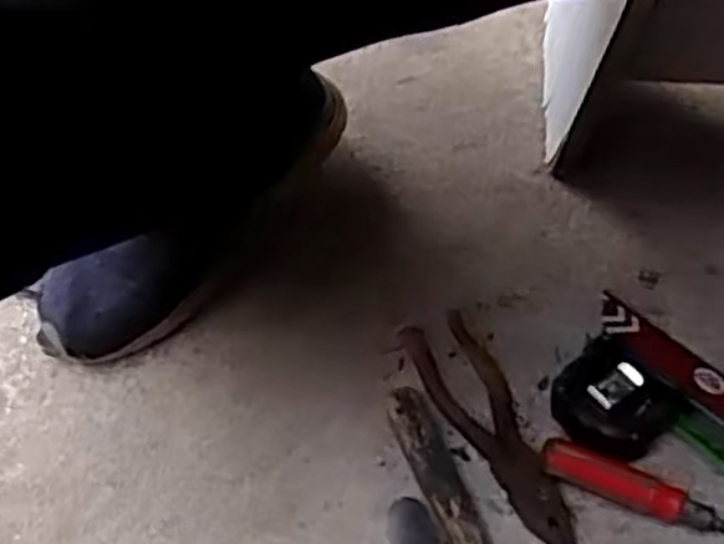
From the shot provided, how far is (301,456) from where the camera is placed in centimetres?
62.0

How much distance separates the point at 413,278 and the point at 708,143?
0.280 meters

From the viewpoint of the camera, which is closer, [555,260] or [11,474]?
[11,474]

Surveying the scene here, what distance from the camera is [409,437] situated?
23.56 inches

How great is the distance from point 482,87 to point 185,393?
375 mm

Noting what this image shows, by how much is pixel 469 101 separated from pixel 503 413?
0.298 metres

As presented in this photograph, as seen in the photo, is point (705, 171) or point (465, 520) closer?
point (465, 520)

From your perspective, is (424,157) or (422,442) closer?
(422,442)

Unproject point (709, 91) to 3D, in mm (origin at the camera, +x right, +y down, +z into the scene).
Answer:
(297, -155, 804)

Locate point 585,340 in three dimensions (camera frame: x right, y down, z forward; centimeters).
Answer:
(15.9, 4.8, 67.3)

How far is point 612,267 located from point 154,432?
14.04 inches

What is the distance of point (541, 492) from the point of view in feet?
1.944

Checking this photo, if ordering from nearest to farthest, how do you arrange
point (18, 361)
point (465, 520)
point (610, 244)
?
point (465, 520)
point (18, 361)
point (610, 244)

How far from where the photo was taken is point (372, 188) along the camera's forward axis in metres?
0.739

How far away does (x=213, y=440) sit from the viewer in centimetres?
62.6

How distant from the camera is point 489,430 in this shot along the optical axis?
62.8cm

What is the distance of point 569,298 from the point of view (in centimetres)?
68.9

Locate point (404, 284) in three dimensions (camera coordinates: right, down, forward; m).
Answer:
(0.031, 0.009, 0.687)

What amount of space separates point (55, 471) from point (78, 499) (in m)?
0.027

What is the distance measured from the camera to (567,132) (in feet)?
2.313

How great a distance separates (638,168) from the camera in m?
0.752

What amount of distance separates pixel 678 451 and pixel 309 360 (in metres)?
0.254

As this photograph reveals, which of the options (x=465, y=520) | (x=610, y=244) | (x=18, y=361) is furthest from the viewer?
(x=610, y=244)
